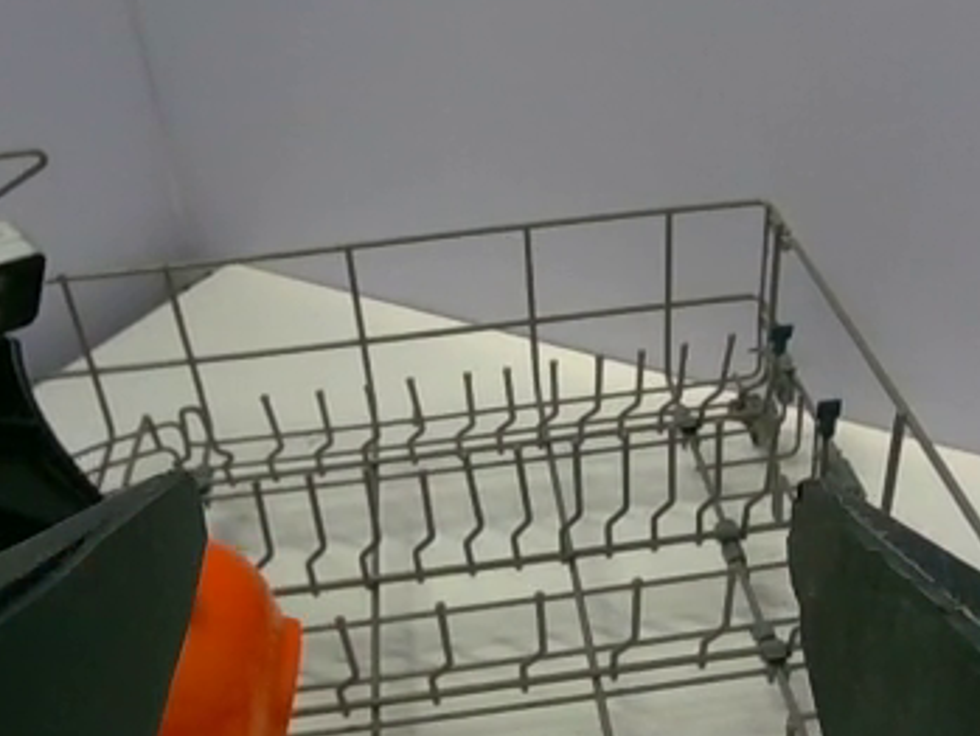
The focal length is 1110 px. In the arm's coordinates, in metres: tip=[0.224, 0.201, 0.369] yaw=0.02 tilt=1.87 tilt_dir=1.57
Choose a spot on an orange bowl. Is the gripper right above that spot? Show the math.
Orange bowl: pixel (228, 714)
Where the gripper would land: below the picture
Error right in the picture: about -0.119 m
Error up in the picture: about 0.138 m
Picture right, in the arm's axes = (cos(yaw), sin(yaw)) = (cos(0.02), sin(0.02)) = (1.000, 0.020)
Picture up, in the arm's axes = (-sin(yaw), cos(yaw)) = (-0.020, 1.000)
Move = error right * picture right + error up * picture up = -0.119 * (1.000, 0.020) + 0.138 * (-0.020, 1.000) = (-0.122, 0.136) m
New position = tip + move = (0.224, 0.201) + (-0.122, 0.136) = (0.102, 0.337) m
Length of the move = sqrt((-0.122)^2 + 0.136^2) = 0.183 m
Lined up (within 0.02 m)? 0.183 >= 0.02, so no
